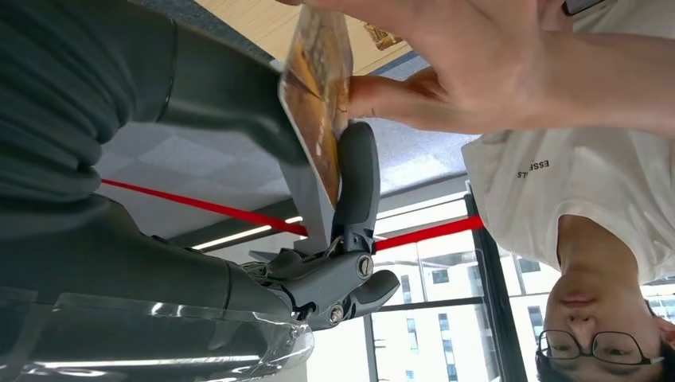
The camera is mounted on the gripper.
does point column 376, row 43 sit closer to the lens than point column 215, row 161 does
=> Yep
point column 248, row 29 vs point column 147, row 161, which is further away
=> Point column 147, row 161
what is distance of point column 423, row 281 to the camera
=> About 395 centimetres
